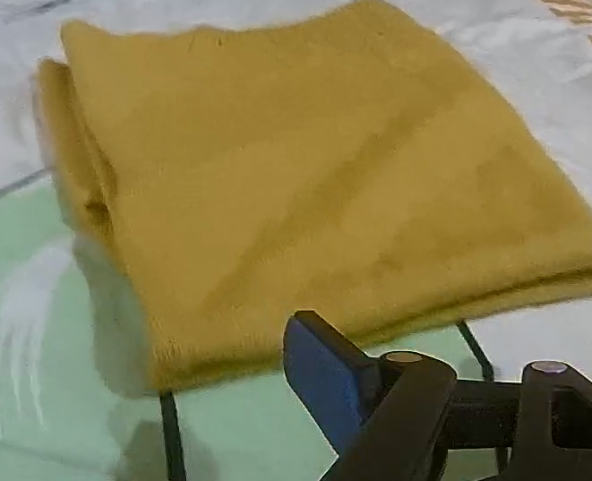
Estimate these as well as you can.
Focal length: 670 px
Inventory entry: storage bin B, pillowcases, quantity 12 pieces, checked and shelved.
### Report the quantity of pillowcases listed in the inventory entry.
12 pieces

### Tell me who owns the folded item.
Can't tell from the photo

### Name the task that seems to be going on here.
Folding or handling cloth

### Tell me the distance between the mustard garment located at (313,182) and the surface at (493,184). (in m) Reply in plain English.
The mustard garment located at (313,182) and the surface at (493,184) sit about 0.077 metres from each other.

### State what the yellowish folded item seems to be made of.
It seems to be made of a soft knitted fabric.

